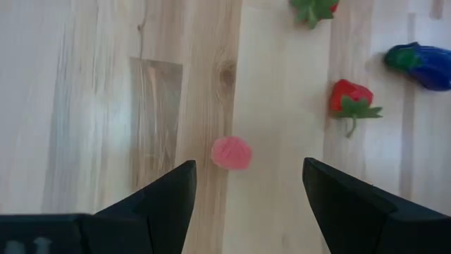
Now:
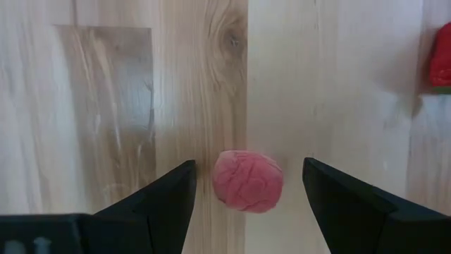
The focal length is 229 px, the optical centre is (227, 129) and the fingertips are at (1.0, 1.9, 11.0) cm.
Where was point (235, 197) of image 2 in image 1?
[224, 160]
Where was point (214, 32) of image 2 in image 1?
[218, 71]
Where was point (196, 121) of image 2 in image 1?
[203, 121]
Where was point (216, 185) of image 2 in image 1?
[213, 154]
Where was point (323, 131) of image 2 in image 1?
[275, 134]
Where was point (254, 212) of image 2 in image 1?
[235, 167]
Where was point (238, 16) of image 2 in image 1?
[232, 64]
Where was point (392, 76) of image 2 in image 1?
[313, 106]
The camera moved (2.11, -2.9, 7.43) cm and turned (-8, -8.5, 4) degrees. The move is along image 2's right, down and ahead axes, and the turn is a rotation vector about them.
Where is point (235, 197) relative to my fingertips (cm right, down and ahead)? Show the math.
Same point in image 1: (224, 160)
Lens distortion: small
Corrected for the turn = (224, 160) rotated by (8, 8.5, -4) degrees = (259, 127)
Parallax in y = 127 - 197 = -70 px
Pixels from centre = 127 - 129 = -2 px
Depth = (focal length * move down - pixels from centre * move ahead) / parallax = (229 * (-2.9) - (-2) * 7.43) / (-70) = (-664.1 - (-14.86)) / (-70) = -649.24 / (-70) = 9.3 cm
Right of the camera = (x - centre x) * depth / focal length = (235 - 227) * 9.3 / 229 = 0.3 cm
Down from the camera = (y - centre y) * depth / focal length = (197 - 129) * 9.3 / 229 = 2.8 cm
From the fingertips = (right, down, depth) - fingertips = (0.3, 2.8, 9.3) - (1.0, 1.9, 11.0) = (-0.7, 0.9, -1.7) cm
Would closing now pinch that exact spot? yes
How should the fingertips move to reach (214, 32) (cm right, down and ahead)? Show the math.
Same point in image 1: (218, 71)
Lens distortion: small
Corrected for the turn = (218, 71) rotated by (8, 8.5, -4) degrees = (247, 35)
Parallax in x = 247 - 214 = 33 px
Pixels from centre = 247 - 227 = 20 px
Depth = (focal length * move right - pixels from centre * move ahead) / parallax = (229 * 2.11 - 20 * 7.43) / 33 = (483.19 - 148.6) / 33 = 334.59 / 33 = 10.1 cm
Right of the camera = (x - centre x) * depth / focal length = (214 - 227) * 10.1 / 229 = -0.6 cm
Down from the camera = (y - centre y) * depth / focal length = (32 - 129) * 10.1 / 229 = -4.3 cm
From the fingertips = (right, down, depth) - fingertips = (-0.6, -4.3, 10.1) - (1.0, 1.9, 11.0) = (-1.6, -6.2, -0.9) cm
Would closing now pinch that exact spot? no
